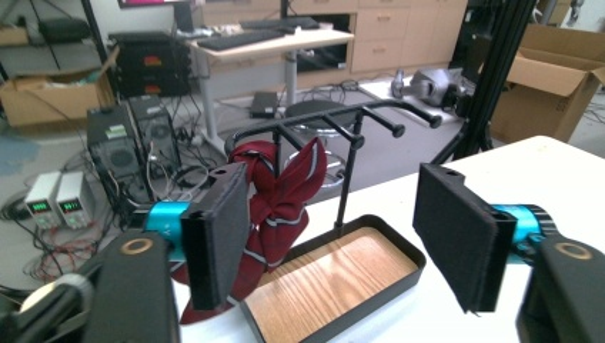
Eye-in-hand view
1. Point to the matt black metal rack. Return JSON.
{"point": [336, 127]}
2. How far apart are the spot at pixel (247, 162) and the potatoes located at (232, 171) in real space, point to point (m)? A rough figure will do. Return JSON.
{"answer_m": null}
